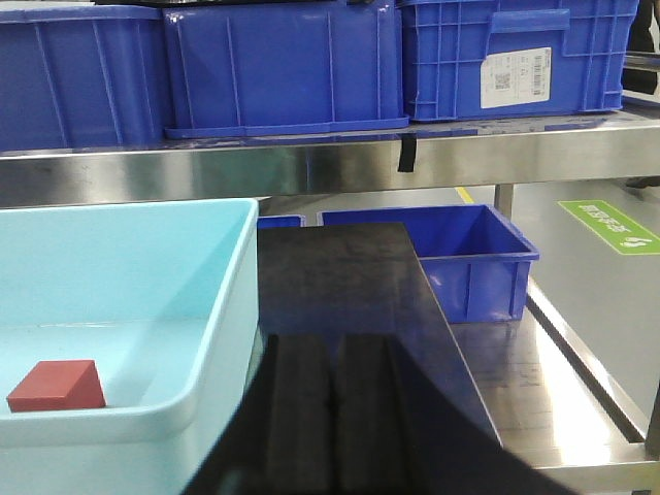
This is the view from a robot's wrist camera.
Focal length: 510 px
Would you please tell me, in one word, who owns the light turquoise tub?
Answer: Unknown
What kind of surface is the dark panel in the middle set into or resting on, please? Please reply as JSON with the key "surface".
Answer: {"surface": "shiny metal"}
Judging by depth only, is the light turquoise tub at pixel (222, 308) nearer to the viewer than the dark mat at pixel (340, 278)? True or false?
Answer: True.
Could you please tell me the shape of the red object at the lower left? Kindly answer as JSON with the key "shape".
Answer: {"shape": "block-like, with flat faces"}
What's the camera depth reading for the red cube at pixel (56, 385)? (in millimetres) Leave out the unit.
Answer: 277
